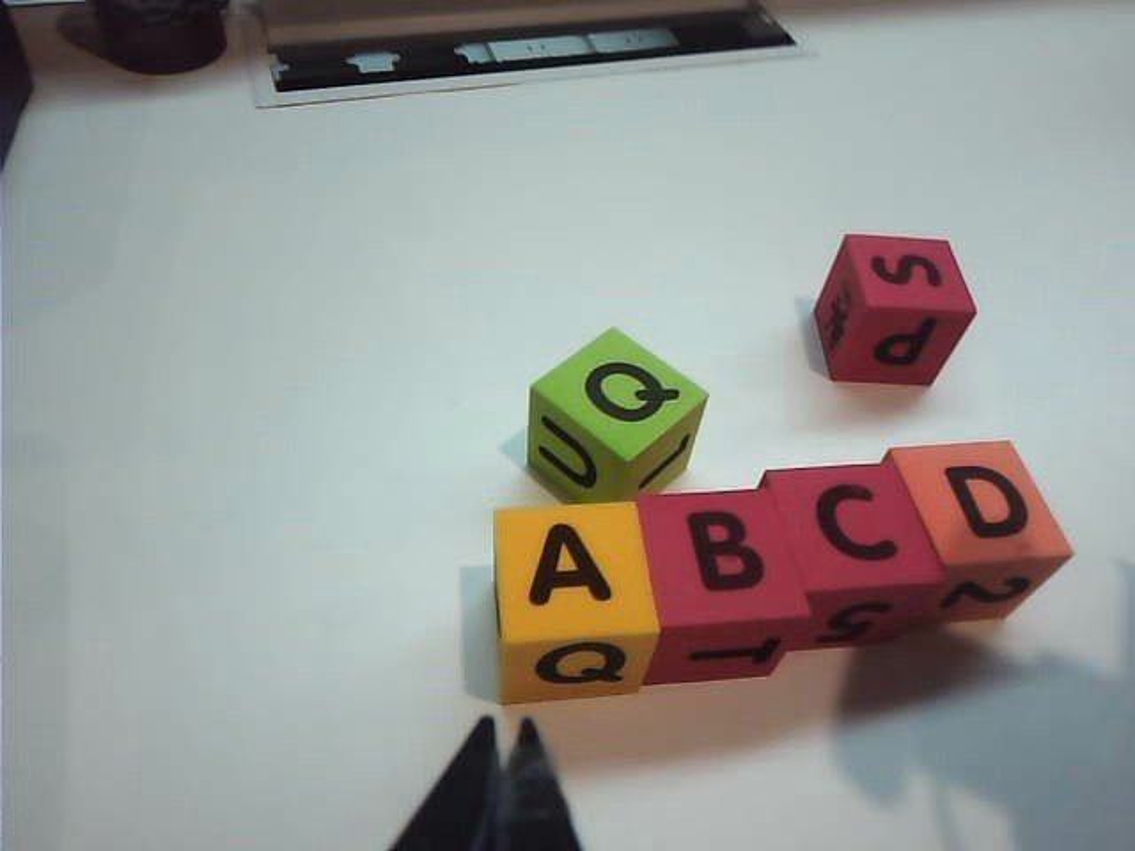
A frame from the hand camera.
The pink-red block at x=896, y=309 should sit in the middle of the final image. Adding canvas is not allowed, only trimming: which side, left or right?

Left

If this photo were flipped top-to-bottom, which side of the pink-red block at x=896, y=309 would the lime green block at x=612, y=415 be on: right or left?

Left

